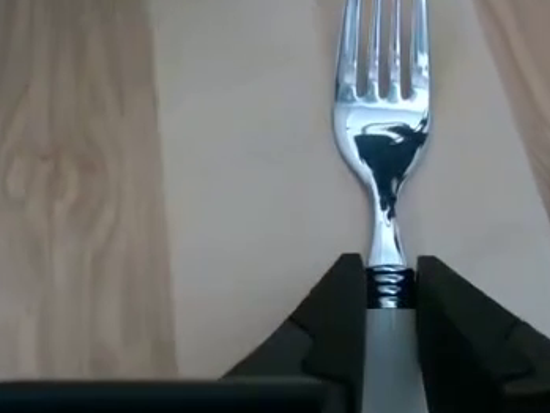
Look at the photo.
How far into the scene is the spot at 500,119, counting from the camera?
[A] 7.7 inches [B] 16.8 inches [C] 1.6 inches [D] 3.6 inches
D

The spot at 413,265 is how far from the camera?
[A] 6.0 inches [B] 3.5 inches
B

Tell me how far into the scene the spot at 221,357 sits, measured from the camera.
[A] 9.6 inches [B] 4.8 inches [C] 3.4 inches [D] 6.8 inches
C

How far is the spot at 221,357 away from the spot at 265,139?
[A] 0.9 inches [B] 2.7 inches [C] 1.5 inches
C

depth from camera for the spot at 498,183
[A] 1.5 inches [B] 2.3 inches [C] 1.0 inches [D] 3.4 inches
D

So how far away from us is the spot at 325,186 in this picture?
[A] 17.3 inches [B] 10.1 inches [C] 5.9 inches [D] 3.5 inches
D

